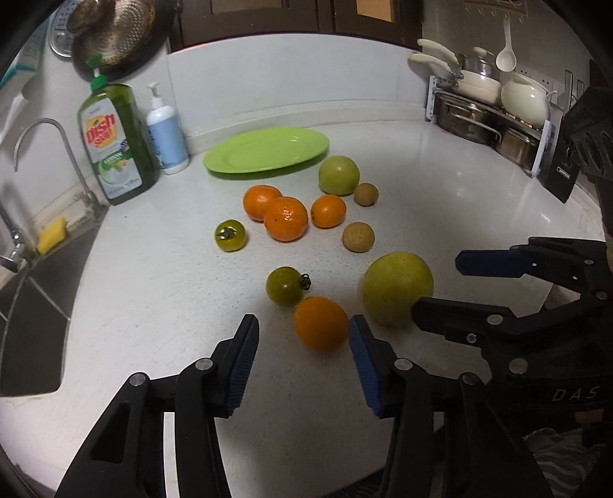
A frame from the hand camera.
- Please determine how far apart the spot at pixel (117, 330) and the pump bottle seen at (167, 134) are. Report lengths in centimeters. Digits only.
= 34.0
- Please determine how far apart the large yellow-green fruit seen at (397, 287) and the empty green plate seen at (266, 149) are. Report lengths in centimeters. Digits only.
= 36.5
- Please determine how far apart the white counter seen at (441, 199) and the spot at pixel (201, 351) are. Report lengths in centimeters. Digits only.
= 32.2
